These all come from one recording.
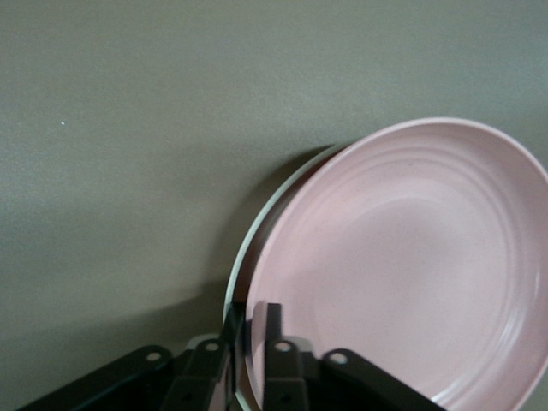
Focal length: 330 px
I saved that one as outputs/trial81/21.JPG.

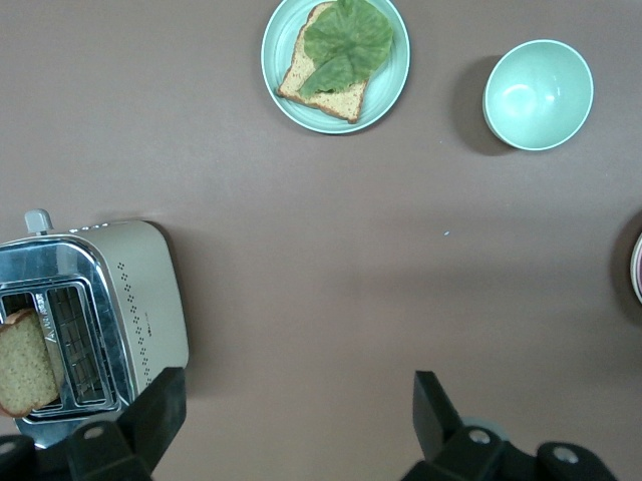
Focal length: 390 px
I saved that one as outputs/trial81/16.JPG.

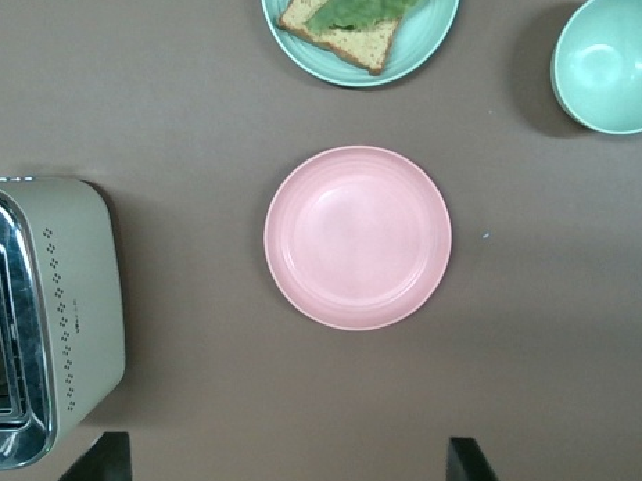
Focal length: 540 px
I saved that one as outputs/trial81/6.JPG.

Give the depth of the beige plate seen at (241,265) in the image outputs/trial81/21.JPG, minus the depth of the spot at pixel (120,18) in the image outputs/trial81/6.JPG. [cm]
-39.9 centimeters
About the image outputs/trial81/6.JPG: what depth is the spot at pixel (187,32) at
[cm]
57.3 centimeters
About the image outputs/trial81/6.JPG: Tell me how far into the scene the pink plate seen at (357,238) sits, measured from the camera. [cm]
59.4 centimeters
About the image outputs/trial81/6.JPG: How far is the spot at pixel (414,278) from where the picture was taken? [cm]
59.3 centimeters
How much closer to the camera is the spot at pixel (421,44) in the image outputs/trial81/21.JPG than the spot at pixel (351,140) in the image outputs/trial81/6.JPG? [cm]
38.3 centimeters
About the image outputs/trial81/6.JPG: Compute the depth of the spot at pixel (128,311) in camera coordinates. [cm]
61.4 centimeters
